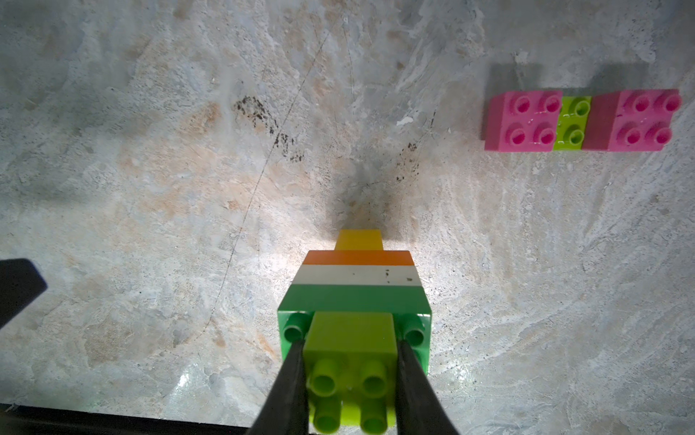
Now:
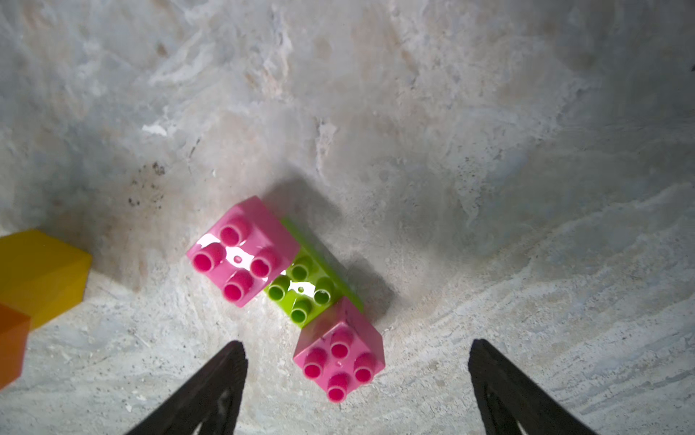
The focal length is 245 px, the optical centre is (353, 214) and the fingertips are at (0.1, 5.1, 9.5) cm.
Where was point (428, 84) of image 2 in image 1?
out of view
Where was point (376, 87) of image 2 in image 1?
[549, 8]
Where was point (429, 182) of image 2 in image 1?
[608, 53]
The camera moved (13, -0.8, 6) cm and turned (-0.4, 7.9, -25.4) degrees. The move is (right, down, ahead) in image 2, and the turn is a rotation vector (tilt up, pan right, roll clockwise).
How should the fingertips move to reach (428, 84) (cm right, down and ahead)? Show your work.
Same point in image 1: out of view, so can't triangulate
Depth by eye ≈ 11.0 cm
Right of the camera ≈ 3.3 cm
Down from the camera ≈ -5.4 cm
From the fingertips = (right, down, depth) − fingertips = (3.3, -5.4, 11.0) − (0.1, 5.1, 9.5) = (3.2, -10.5, 1.5) cm
Is that point where the fingertips would close? no
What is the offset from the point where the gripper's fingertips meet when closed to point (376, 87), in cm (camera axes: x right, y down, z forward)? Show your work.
Same point in image 1: (549, 8)
Lens distortion: small
With the camera's turn undone = (549, 8) rotated by (0.4, -7.9, 25.4) degrees = (560, 114)
Shift in x = 560 − 376 = 184 px
Pixels from centre = 560 − 353 = 207 px
Depth = (focal length × move right − pixels from centre × move ahead) / shift = (245 × 13 − 207 × 6) / 184 = (3185 − 1242) / 184 = 1943 / 184 = 10.6 cm
Right of the camera ≈ 1.0 cm
Down from the camera ≈ -5.1 cm
From the fingertips = (right, down, depth) − fingertips = (1.0, -5.1, 10.6) − (0.1, 5.1, 9.5) = (0.9, -10.2, 1.1) cm
Is that point where the fingertips would close? no
